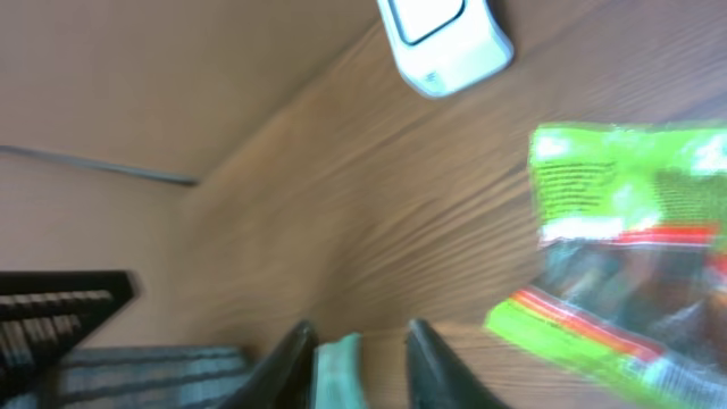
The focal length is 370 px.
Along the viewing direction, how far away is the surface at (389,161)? 0.430 m
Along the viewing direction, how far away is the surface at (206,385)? 0.475 m
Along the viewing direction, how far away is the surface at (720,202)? 0.212 m
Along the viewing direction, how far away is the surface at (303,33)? 0.495 m
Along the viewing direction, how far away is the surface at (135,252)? 0.870 m
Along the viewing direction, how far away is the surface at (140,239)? 0.882 m
